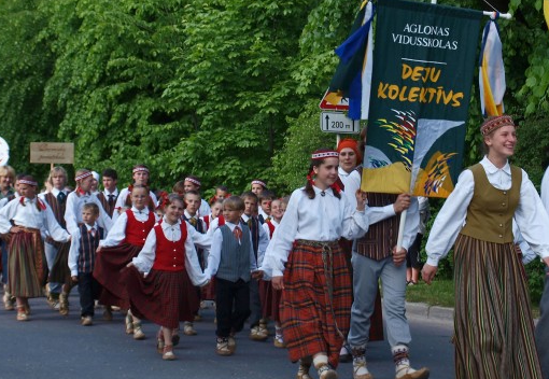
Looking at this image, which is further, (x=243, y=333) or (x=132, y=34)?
(x=132, y=34)

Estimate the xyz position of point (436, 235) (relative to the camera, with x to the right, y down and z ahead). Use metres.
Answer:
(1.05, 0.30, 7.23)

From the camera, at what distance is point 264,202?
13.7 m

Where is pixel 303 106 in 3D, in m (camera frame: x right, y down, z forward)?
(0.70, -2.04, 27.38)

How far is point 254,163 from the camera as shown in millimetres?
28353

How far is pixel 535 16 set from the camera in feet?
50.0

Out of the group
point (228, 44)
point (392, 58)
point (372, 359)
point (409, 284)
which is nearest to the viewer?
point (392, 58)

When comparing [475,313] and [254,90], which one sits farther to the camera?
[254,90]

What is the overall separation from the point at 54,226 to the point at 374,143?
685 cm

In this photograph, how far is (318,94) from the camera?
1033 inches

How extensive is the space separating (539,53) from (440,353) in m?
4.16

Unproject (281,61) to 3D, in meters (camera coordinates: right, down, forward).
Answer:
(0.17, -3.17, 27.86)

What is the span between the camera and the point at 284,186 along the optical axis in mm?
26301

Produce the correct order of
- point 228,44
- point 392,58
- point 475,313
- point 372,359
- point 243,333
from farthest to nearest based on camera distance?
point 228,44 → point 243,333 → point 372,359 → point 392,58 → point 475,313

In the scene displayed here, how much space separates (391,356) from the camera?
412 inches

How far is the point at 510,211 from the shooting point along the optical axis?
7.23 metres

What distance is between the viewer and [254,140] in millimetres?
27774

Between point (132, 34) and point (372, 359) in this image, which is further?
point (132, 34)

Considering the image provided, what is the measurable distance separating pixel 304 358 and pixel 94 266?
5535 mm

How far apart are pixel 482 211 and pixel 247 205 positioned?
228 inches

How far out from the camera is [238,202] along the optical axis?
37.2 feet

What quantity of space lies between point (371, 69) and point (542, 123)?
635 cm

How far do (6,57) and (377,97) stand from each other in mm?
28936
